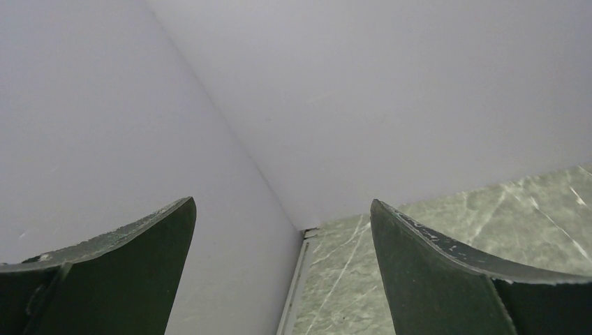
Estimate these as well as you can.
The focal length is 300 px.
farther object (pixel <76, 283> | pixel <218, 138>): pixel <218, 138>
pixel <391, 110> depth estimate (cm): 58.3
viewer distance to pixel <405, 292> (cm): 10.1
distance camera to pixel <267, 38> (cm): 56.8
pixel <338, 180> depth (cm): 70.7
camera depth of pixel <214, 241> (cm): 55.3
